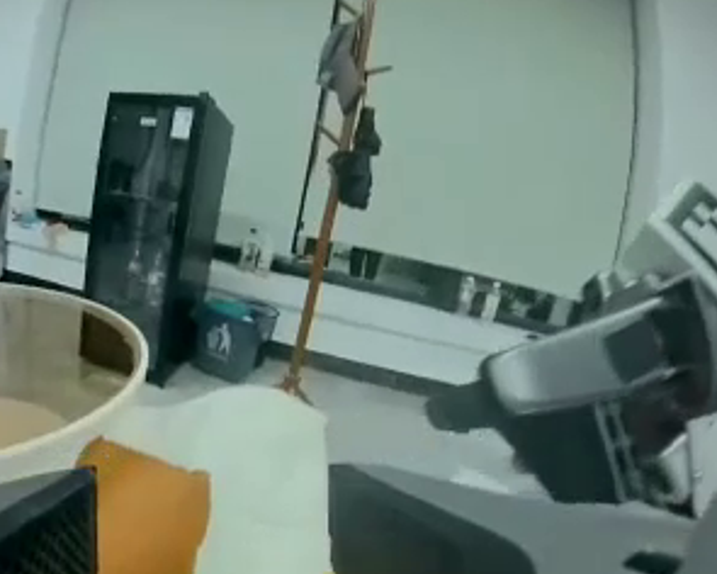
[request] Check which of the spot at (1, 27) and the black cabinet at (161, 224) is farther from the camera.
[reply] the spot at (1, 27)
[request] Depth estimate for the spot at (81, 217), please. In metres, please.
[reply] 1.721 m
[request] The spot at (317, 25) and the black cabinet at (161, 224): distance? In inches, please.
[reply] 55.3 in
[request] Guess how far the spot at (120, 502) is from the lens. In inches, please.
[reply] 11.5 in
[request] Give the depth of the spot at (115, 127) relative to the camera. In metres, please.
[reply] 0.992 m
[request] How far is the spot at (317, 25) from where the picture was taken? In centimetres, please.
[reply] 171.0 cm
